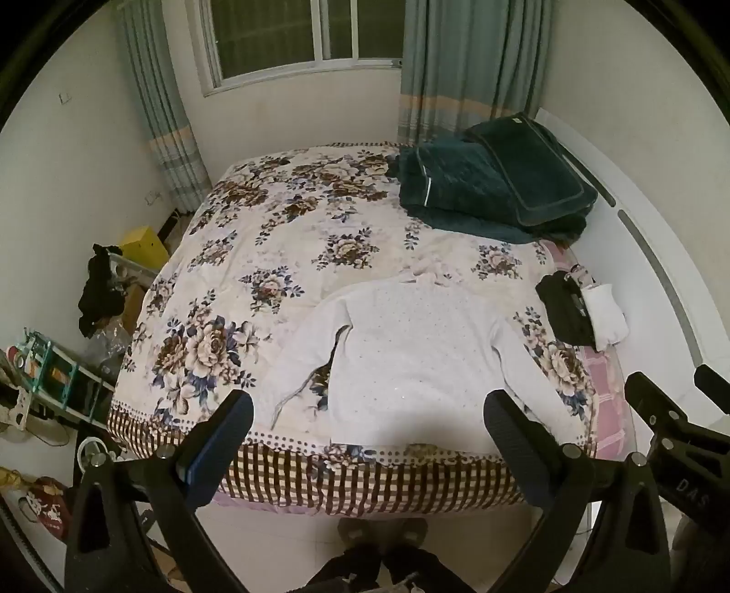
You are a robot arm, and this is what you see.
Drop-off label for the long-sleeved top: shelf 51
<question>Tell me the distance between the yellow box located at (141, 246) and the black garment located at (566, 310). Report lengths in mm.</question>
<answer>2246 millimetres</answer>
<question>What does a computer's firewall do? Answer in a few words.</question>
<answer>Filters network traffic</answer>
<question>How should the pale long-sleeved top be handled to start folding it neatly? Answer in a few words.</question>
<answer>Smooth it, then fold sleeves inward</answer>
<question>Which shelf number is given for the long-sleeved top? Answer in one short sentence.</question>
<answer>The top should go on shelf 51.</answer>
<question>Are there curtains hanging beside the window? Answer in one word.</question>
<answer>Yes</answer>
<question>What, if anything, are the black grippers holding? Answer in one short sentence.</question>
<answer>The grippers are not holding anything.</answer>
